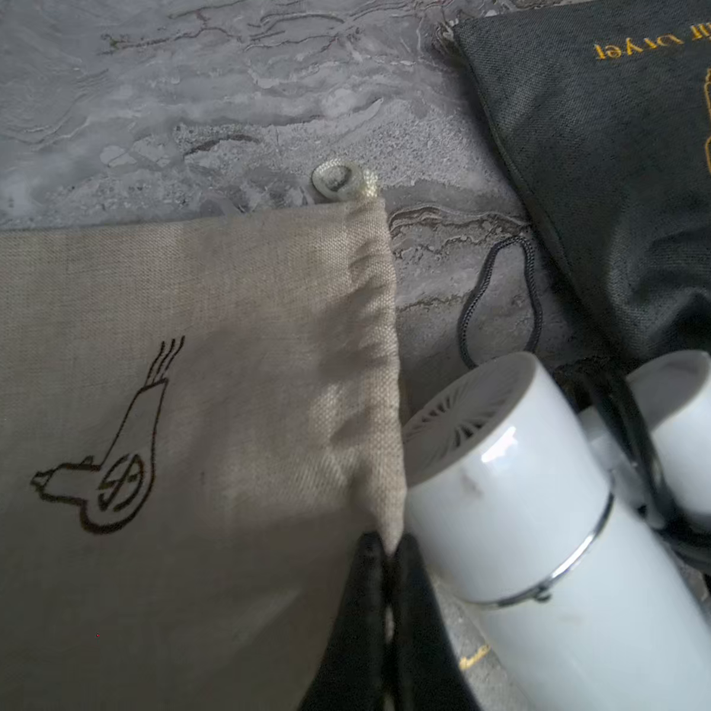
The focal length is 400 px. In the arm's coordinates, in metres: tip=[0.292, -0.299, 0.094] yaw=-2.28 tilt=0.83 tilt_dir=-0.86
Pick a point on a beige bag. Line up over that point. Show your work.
Beige bag: pixel (116, 425)
Spot straight below the gripper: (364, 530)
Offset right in the image ≈ -0.103 m
Offset up in the image ≈ 0.038 m
Image right, in the arm's axes = (cos(yaw), sin(yaw)) = (cos(-2.28), sin(-2.28)) = (-0.651, -0.759)
Image up, in the arm's axes = (-sin(yaw), cos(yaw)) = (0.759, -0.651)
Move = offset right · image right + offset up · image up = -0.103 · (-0.651, -0.759) + 0.038 · (0.759, -0.651) = (0.096, 0.053) m
Goal = tip + move = (0.292, -0.299) + (0.096, 0.053) = (0.388, -0.246) m
Distance to move = √(0.096² + 0.053²) = 0.110 m
Lined up before the move (within 0.02 m)? 0.110 ≥ 0.02, so no
